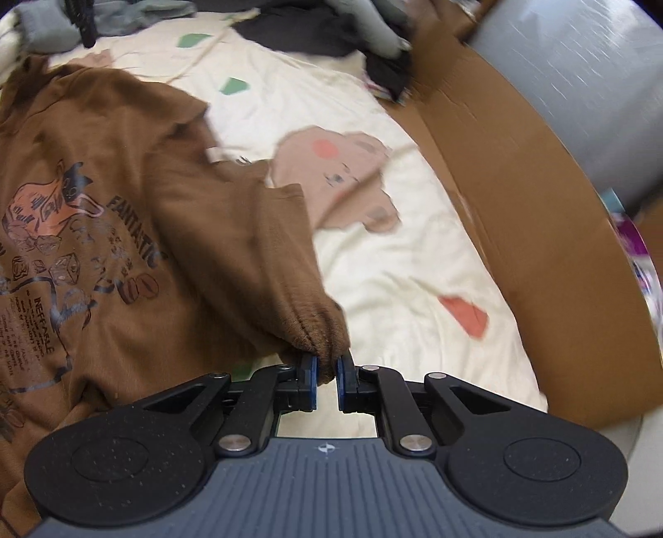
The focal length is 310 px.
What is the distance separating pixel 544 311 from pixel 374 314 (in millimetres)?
264

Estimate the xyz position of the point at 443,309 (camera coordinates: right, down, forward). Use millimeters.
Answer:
(132, 32, 344)

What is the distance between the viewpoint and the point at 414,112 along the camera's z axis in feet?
2.13

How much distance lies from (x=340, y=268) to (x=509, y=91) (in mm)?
487

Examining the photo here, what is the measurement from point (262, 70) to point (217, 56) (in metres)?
0.09

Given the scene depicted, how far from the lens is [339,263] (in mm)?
313

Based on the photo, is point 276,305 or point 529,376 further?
point 529,376

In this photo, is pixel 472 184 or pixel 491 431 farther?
pixel 472 184

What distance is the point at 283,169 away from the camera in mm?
342

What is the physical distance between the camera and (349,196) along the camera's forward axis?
36.4 cm

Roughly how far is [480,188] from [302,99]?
0.35 m

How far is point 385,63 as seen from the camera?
585 millimetres

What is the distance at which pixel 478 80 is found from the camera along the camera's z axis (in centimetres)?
48.7

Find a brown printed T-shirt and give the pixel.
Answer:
[103, 215]

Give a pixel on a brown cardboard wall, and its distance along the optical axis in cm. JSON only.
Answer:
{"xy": [517, 206], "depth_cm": 41.9}

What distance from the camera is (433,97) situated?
0.62m

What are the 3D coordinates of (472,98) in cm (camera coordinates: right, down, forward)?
(29.6, -38.2, 50.9)

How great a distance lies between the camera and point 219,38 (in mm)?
432

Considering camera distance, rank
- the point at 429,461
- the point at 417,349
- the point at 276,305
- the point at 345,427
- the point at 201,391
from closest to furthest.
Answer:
the point at 429,461 → the point at 201,391 → the point at 276,305 → the point at 345,427 → the point at 417,349
